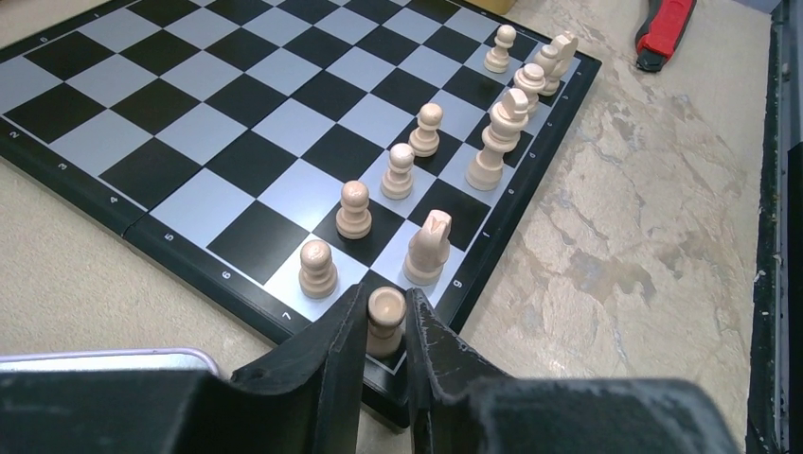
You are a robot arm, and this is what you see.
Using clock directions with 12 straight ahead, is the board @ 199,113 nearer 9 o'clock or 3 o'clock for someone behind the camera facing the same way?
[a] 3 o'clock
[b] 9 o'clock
[b]
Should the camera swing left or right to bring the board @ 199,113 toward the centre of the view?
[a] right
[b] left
[b]
